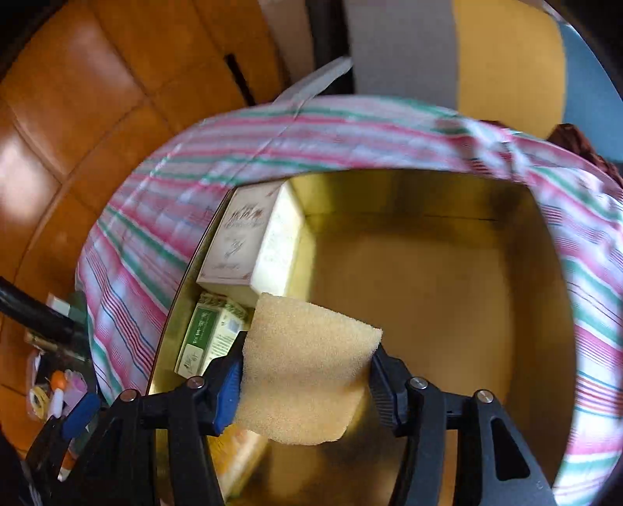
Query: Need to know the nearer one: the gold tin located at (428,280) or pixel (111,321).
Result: The gold tin located at (428,280)
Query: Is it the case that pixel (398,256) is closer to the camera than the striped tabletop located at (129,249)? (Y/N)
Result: Y
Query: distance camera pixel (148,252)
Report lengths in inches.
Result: 11.7 inches
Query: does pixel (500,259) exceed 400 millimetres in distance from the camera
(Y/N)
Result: N
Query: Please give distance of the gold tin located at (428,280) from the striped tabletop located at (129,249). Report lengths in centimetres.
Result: 40.4 centimetres
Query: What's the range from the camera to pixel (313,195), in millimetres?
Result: 206 millimetres
